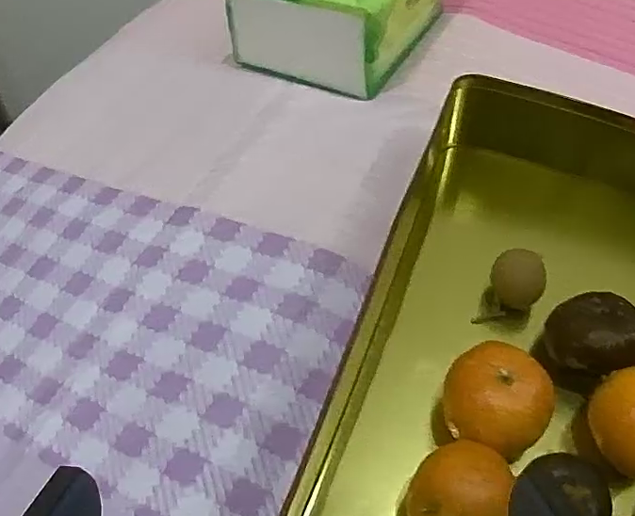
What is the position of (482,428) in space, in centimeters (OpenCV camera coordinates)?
(5.5, 5.6, 18.1)

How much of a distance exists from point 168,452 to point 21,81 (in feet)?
3.152

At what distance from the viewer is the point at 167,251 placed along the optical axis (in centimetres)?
26.3

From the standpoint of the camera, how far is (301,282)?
0.247 m

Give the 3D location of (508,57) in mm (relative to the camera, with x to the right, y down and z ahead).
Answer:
(128, -137, 361)

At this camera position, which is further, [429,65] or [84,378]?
[429,65]

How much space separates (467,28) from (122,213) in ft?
0.882

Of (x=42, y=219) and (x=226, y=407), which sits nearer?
(x=226, y=407)

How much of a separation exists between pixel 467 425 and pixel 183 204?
0.173m

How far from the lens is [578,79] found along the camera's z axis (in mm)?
350

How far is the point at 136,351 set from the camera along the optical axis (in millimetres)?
231

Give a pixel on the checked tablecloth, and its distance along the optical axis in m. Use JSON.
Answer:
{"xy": [112, 327], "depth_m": 0.239}

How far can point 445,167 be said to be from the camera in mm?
287

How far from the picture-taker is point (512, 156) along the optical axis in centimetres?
29.2

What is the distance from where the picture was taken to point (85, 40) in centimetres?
78.5

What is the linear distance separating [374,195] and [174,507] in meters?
0.168

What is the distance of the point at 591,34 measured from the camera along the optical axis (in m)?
0.387

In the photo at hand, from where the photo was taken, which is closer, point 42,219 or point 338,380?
point 338,380
